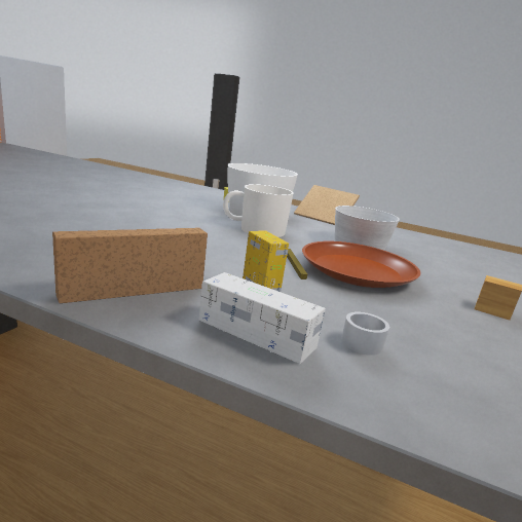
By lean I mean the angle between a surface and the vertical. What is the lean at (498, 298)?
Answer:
0 degrees
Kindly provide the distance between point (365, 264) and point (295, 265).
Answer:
14 cm
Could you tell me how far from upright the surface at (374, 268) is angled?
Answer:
90 degrees
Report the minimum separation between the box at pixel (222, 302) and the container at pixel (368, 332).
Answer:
4 cm
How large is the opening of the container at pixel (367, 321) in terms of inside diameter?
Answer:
4 cm
